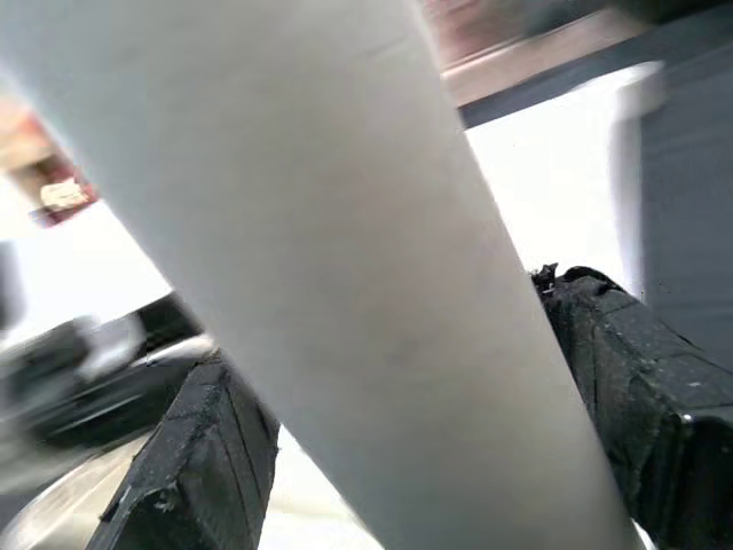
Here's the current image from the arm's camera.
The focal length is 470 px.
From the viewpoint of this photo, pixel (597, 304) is 3.0 inches away.
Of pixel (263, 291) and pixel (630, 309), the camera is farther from pixel (630, 309).
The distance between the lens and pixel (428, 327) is 1.9 inches.
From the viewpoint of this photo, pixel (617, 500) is 2.6 inches away.
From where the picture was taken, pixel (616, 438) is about 2.4 inches away.
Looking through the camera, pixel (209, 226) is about 1.7 inches away.
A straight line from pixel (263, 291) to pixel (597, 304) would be 2.2 inches long.
